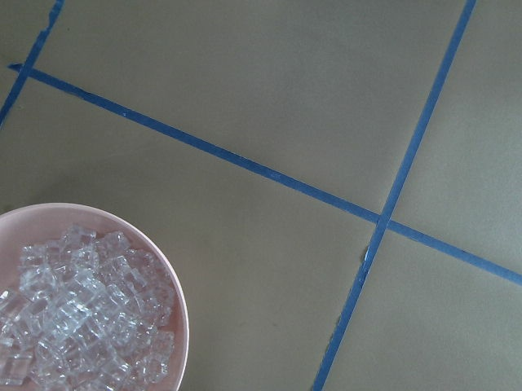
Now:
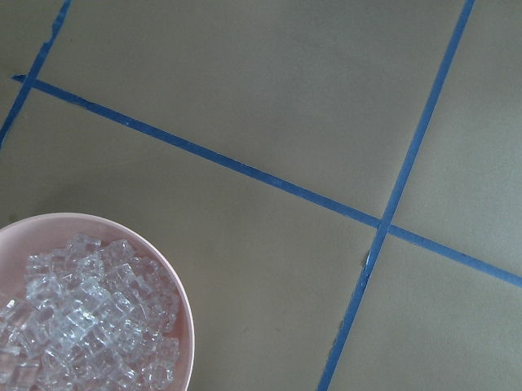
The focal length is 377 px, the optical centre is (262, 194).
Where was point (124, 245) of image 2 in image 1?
[119, 237]
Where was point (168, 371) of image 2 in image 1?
[162, 365]
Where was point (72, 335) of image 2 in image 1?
[66, 327]
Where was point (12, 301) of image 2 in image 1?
[6, 292]
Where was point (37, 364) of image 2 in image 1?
[30, 356]
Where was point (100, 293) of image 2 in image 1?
[95, 285]
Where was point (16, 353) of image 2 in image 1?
[9, 344]
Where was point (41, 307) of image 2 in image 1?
[34, 298]
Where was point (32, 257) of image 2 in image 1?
[26, 247]
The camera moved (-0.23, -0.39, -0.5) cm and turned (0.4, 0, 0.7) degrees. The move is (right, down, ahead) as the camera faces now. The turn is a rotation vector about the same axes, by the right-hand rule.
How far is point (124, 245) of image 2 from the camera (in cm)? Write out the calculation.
Same point in image 1: (119, 237)
Lens distortion: small
With the camera's turn undone = (119, 237) rotated by (-0.4, 0, -0.7) degrees = (119, 241)
Parallax in x = 119 - 124 = -5 px, too small to triangulate
Estimated depth ≈ 33.9 cm
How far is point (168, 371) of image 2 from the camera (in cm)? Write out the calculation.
Same point in image 1: (162, 365)
Lens distortion: small
With the camera's turn undone = (162, 365) rotated by (-0.4, 0, -0.7) degrees = (164, 369)
Parallax in x = 164 - 168 = -4 px, too small to triangulate
Estimated depth ≈ 32.8 cm
